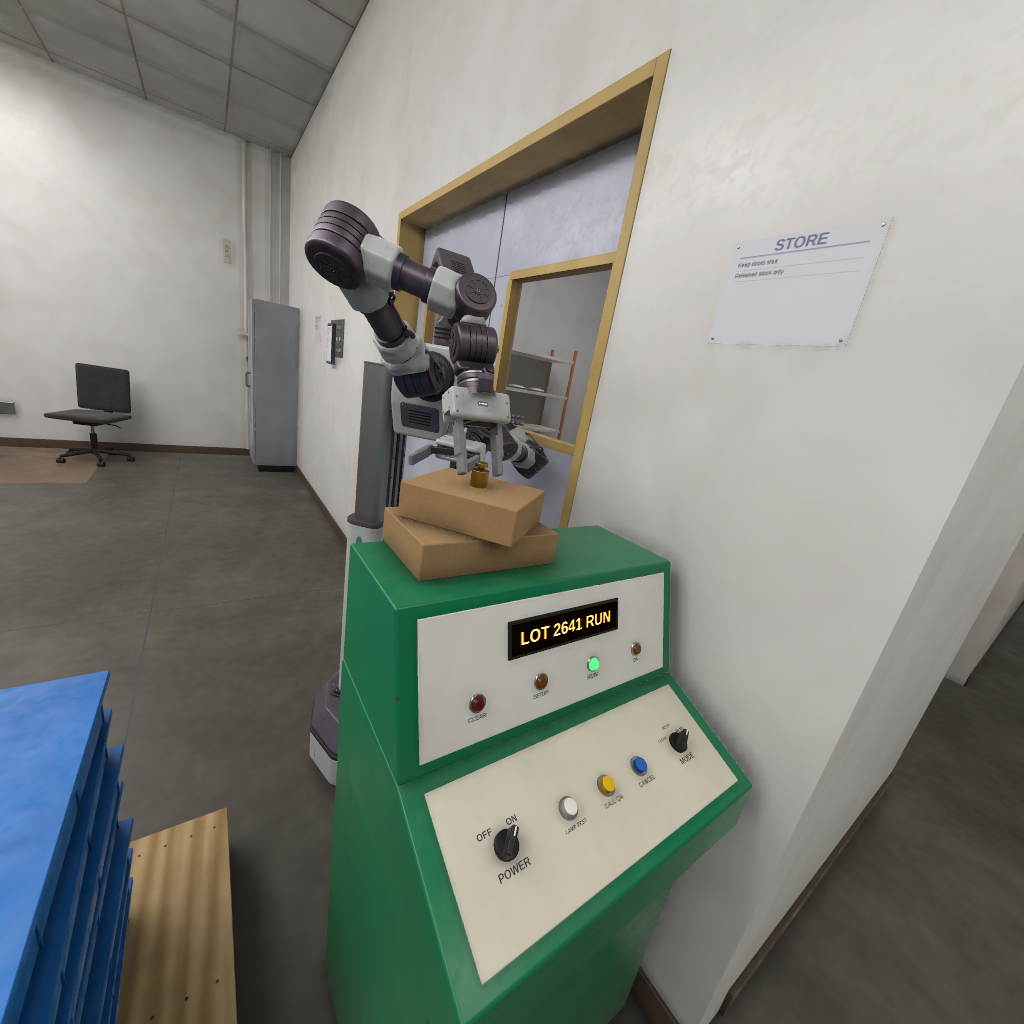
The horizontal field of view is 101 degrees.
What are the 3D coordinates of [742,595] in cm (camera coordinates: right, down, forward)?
(44.4, 16.1, 81.1)

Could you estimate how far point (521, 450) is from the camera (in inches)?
48.21

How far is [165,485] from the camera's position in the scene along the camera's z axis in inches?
151.44

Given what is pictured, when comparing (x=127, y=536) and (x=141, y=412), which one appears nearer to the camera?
(x=127, y=536)

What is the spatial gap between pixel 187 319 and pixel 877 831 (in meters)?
6.640

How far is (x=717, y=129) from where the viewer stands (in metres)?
0.820

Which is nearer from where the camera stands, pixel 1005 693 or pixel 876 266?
pixel 876 266

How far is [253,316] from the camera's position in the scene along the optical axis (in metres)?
4.229

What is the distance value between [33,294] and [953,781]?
7539 millimetres

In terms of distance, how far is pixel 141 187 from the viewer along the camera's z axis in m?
4.073

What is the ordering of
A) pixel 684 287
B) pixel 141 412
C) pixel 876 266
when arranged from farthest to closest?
pixel 141 412 > pixel 684 287 > pixel 876 266

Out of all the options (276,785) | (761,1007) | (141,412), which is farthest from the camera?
(141,412)

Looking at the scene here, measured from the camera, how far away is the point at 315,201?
3.697 metres

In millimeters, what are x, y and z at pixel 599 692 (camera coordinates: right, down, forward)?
(160, 330, 769)

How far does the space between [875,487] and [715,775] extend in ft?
1.810

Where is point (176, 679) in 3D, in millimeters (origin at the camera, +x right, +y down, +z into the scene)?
(-1403, 700, 1759)

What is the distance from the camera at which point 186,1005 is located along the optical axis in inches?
32.42

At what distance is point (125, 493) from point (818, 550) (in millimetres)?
4692

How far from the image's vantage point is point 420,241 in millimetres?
2210

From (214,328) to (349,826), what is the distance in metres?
5.635

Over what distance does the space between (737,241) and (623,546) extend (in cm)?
62.9

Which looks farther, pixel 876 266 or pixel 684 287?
pixel 684 287

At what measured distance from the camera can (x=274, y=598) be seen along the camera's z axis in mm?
2434
